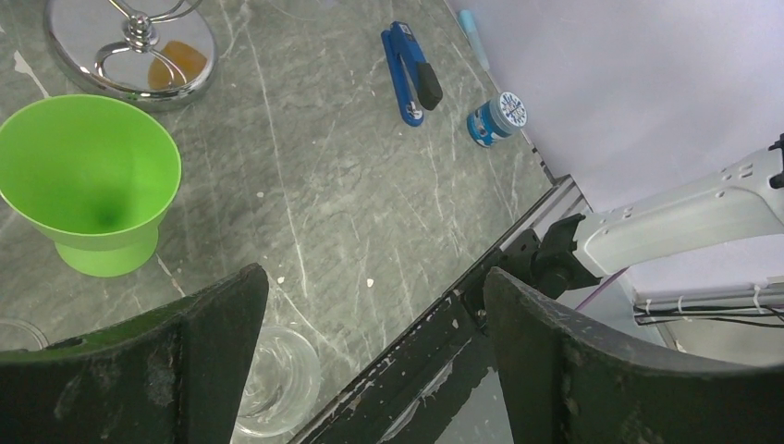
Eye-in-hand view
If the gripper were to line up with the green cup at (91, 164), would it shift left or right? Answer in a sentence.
Measured against the claw, the green cup at (91, 164) lies left.
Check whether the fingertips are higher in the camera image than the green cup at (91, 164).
No.
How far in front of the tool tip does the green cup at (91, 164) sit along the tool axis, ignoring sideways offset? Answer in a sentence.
In the gripper's forward direction, the gap from the tips to the green cup at (91, 164) measures 115 mm.
